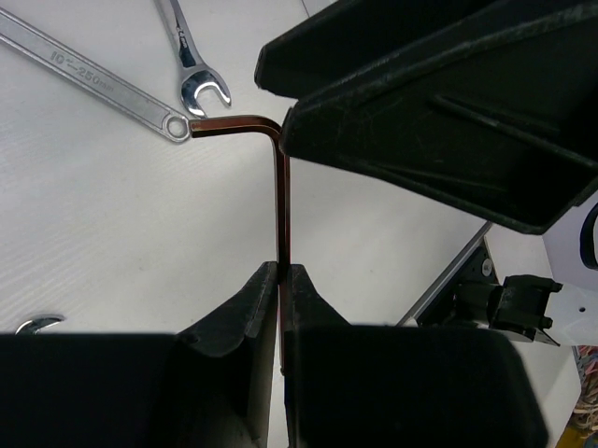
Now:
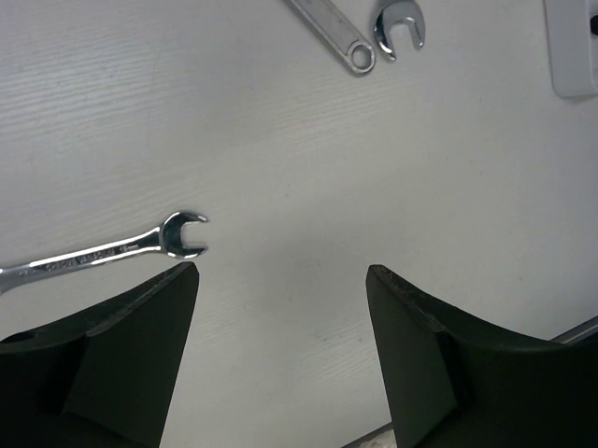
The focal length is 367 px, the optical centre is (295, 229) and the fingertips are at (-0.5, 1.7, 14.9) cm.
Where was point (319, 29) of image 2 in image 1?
[128, 112]
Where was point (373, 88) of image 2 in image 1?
[196, 150]
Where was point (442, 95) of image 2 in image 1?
[260, 141]
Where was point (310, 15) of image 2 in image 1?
[116, 101]
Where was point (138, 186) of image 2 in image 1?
out of view
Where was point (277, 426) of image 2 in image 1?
out of view
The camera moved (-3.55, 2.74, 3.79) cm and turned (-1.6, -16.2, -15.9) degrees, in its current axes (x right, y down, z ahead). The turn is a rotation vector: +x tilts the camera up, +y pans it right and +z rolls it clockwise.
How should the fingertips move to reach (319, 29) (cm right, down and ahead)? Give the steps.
Match in image 1: (128, 112)
Lens distortion: small
With the camera's turn undone = (128, 112) rotated by (1.6, 16.2, 15.9) degrees = (276, 84)
Parallax in y = 84 − 29 = 55 px
Pixels from centre = 84 − 229 = -145 px
Depth = (focal length × move down − pixels from centre × move ahead) / parallax = (367 × 2.74 − (-145) × 3.79) / 55 = (1005.58 − (-549.55)) / 55 = 1555.13 / 55 = 28.3 cm
Right of the camera ≈ 1.9 cm
Down from the camera ≈ -15.6 cm
Offset = (right, down, depth) − fingertips = (1.9, -15.6, 28.3) − (-0.5, 1.7, 14.9) = (2.4, -17.3, 13.4) cm
Would closing now pinch that exact spot? no
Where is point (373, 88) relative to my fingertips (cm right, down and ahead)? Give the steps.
Match in image 1: (196, 150)
Lens distortion: small
With the camera's turn undone = (196, 150) rotated by (1.6, 16.2, 15.9) degrees = (327, 132)
Parallax in x = 327 − 373 = -46 px
Pixels from centre = 327 − 295 = 32 px
Depth = (focal length × move right − pixels from centre × move ahead) / parallax = (367 × (-3.55) − 32 × 3.79) / (-46) = (-1302.85 − 121.28) / (-46) = -1424.13 / (-46) = 31.0 cm
Right of the camera ≈ 6.6 cm
Down from the camera ≈ -12.1 cm
Offset = (right, down, depth) − fingertips = (6.6, -12.1, 31.0) − (-0.5, 1.7, 14.9) = (7.1, -13.8, 16.1) cm
Would closing now pinch that exact spot? no
